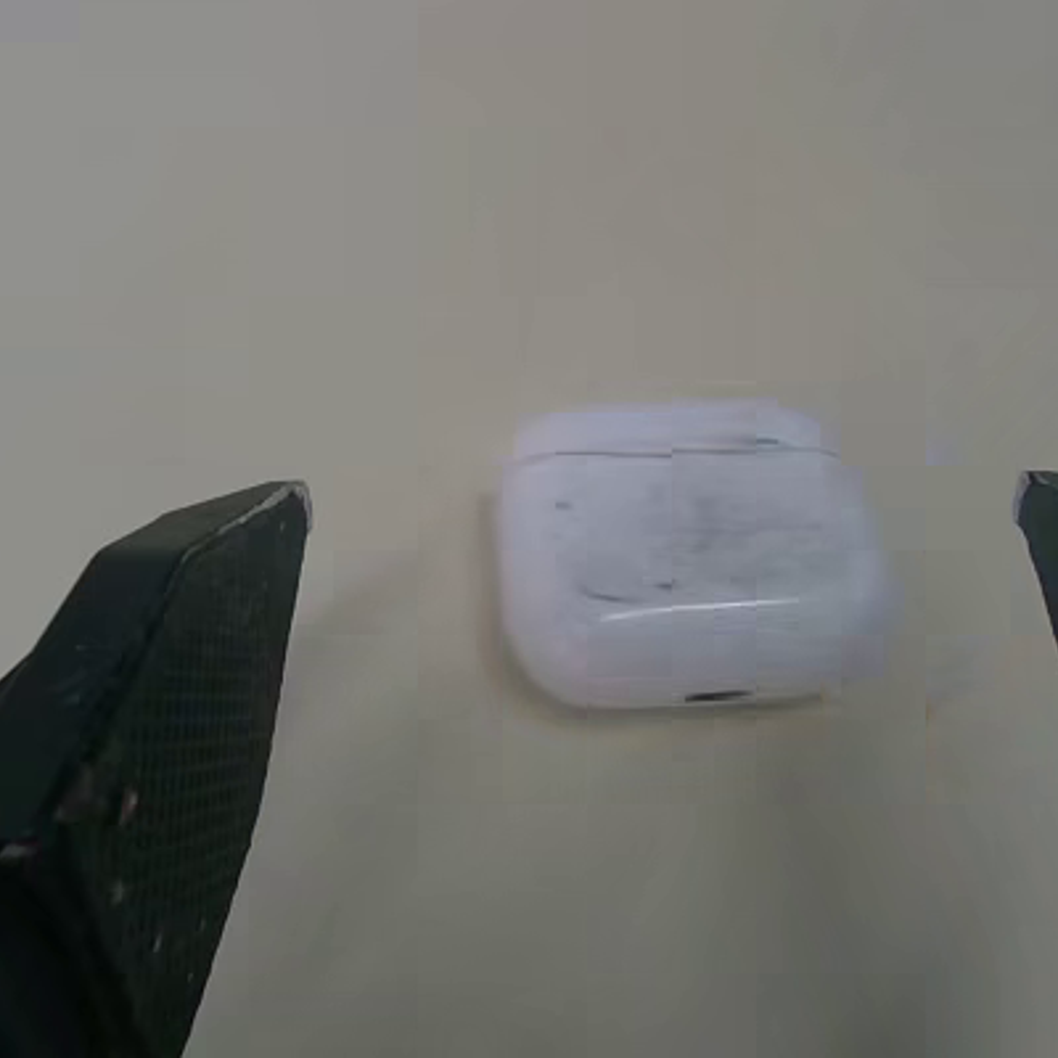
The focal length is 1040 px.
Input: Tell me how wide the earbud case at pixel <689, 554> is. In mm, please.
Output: Approx. 50 millimeters
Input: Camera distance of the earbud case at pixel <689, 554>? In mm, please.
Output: Approx. 132 millimeters
